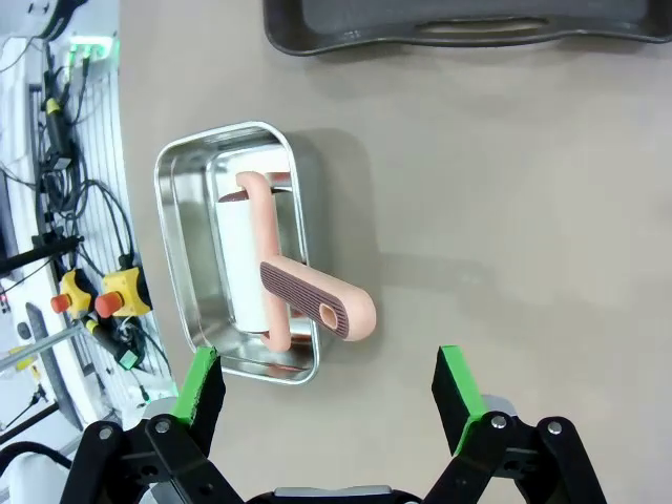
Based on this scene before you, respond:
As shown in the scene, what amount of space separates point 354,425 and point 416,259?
169mm

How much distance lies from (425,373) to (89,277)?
74.0cm

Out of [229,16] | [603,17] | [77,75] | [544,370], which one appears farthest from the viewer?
[77,75]

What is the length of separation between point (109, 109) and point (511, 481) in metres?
0.775

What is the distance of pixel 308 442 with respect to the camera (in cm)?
35.6

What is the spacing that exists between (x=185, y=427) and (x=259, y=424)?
317mm

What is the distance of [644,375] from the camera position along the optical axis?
0.682 feet

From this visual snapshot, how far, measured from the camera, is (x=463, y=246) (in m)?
0.246

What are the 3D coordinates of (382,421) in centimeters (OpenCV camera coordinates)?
(3.9, 14.3, 31.1)

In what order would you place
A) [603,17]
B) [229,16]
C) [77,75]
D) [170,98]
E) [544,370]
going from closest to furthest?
[603,17] < [544,370] < [229,16] < [170,98] < [77,75]

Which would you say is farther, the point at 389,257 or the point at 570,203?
the point at 389,257

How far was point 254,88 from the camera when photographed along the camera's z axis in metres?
0.278

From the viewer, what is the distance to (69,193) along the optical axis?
648 mm

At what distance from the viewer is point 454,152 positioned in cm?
23.3

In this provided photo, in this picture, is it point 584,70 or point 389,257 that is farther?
point 389,257

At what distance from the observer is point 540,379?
0.804 ft

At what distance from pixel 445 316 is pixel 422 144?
0.398 ft

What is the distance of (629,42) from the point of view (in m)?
0.162

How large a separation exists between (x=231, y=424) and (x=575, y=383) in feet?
1.166

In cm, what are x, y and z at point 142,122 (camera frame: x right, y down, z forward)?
(-19.9, -13.8, 33.5)

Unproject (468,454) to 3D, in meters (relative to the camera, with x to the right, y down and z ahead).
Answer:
(0.032, 0.048, 0.081)

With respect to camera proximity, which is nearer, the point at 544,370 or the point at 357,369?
the point at 544,370

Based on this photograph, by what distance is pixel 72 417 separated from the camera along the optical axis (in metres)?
0.919
